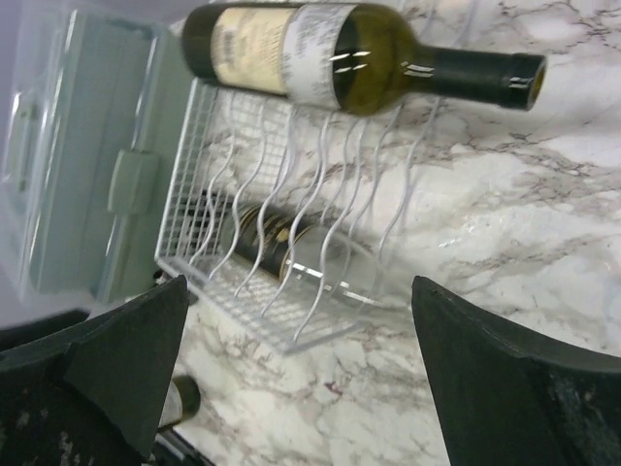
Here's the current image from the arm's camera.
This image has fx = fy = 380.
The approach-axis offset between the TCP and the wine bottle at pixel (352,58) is 15.9 cm.
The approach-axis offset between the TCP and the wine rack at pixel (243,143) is 37.8 cm.
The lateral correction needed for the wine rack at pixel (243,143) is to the left.
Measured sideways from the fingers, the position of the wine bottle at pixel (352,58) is 3.2 cm right.
